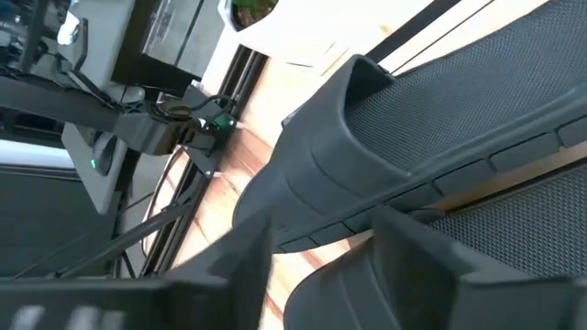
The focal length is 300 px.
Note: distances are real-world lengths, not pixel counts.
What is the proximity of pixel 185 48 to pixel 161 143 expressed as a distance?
7.742 feet

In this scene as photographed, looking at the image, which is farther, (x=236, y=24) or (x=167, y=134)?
(x=167, y=134)

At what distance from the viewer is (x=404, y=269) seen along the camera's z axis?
3.17 inches

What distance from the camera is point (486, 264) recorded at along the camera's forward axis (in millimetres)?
63

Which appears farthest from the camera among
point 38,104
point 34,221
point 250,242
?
point 34,221

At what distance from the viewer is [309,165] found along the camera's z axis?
16.0 cm

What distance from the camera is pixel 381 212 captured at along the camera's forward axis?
9.9 centimetres

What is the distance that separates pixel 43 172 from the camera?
99.60 inches

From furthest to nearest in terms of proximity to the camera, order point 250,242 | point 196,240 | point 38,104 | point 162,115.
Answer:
1. point 196,240
2. point 162,115
3. point 38,104
4. point 250,242

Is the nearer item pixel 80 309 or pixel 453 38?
pixel 80 309

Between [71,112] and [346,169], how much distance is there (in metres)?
0.432

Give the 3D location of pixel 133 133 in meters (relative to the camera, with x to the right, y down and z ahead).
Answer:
(-0.252, -0.049, 0.450)

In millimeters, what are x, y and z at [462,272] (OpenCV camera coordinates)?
(33, 22, 60)

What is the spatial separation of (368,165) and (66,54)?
3.569 feet

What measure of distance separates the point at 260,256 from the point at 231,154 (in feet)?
1.638

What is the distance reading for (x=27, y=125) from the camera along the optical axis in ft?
9.420

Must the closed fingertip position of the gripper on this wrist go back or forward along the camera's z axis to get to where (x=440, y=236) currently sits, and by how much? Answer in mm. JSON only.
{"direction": "back", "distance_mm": 32}

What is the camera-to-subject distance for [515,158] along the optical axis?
4.60 inches

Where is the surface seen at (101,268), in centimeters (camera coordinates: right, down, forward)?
(-36.8, 19.2, 54.8)

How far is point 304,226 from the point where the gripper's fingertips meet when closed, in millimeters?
73

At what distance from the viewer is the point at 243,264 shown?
0.065 meters

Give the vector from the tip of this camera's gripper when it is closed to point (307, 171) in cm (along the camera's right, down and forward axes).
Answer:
(-0.5, -1.5, 5.3)

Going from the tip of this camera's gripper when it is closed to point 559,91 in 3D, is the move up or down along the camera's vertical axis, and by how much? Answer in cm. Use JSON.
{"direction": "up", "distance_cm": 4.8}

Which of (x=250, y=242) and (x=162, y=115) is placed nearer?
(x=250, y=242)

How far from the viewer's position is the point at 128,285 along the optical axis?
35 mm

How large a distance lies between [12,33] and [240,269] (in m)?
3.521

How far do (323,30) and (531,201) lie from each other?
13.22 inches
